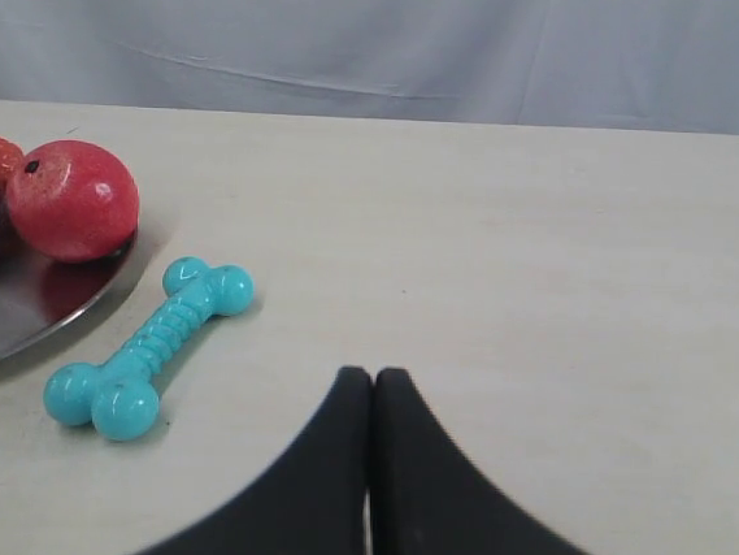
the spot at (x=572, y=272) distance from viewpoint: 18.3 inches
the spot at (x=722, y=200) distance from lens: 21.6 inches
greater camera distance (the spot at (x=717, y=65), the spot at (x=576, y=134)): the spot at (x=717, y=65)
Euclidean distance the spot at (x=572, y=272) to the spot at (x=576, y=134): 9.8 inches
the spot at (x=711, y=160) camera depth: 24.0 inches
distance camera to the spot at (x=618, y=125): 41.6 inches
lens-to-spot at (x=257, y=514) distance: 2.7 inches
